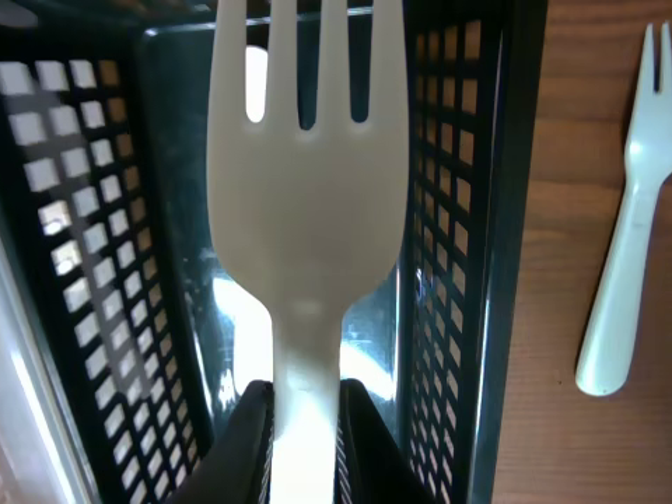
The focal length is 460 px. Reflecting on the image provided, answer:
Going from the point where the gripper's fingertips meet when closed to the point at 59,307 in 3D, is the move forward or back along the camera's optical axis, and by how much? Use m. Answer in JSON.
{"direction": "forward", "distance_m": 0.026}

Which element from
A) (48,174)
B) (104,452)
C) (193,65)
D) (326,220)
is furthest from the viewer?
(193,65)

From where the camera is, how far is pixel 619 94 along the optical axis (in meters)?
0.178

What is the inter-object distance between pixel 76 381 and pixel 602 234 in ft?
0.680

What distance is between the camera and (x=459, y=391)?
0.139 metres

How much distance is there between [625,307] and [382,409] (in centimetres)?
11.8

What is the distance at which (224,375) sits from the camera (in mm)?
217

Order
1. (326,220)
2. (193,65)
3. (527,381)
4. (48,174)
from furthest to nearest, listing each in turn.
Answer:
(527,381) > (193,65) > (48,174) > (326,220)

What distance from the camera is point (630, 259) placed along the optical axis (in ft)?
0.651

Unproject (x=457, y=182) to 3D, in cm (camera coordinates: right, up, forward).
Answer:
(3.2, 1.9, 12.5)

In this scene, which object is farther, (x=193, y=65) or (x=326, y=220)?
(x=193, y=65)

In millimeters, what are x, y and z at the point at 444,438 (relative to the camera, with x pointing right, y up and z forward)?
(37, -64, 158)

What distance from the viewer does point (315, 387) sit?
89 mm

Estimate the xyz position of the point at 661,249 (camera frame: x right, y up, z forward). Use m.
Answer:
(0.138, 0.001, 0.203)

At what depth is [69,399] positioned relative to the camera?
4.92 inches

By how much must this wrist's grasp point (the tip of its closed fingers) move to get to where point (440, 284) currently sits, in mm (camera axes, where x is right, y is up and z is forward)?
(40, 24, 54)

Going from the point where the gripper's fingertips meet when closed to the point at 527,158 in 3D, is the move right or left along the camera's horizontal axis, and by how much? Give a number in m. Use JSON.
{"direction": "right", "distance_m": 0.048}

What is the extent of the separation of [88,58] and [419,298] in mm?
140

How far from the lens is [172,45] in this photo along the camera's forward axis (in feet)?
0.532

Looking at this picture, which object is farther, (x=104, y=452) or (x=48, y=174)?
(x=104, y=452)

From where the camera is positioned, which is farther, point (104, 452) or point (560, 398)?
point (560, 398)

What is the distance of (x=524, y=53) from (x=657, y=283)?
16.5 cm

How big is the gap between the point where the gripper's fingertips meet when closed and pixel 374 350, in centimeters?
12.4

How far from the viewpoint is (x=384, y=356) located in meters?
0.217

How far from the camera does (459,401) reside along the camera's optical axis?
0.458 feet

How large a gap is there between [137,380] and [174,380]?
0.102ft

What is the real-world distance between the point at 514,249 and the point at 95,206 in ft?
0.401
